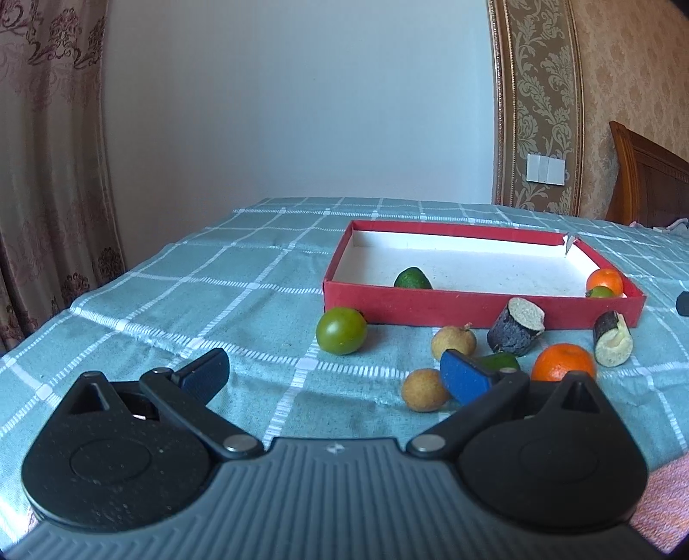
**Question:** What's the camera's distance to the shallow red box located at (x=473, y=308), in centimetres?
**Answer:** Roughly 22.5 centimetres

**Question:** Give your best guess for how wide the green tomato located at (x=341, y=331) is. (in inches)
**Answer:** Roughly 1.3 inches

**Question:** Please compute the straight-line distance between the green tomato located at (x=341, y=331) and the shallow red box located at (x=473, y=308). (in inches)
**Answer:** Roughly 4.0 inches

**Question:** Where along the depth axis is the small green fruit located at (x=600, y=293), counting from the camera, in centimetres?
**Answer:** Roughly 21.8 centimetres

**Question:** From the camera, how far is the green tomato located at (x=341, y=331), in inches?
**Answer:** Roughly 8.1 inches

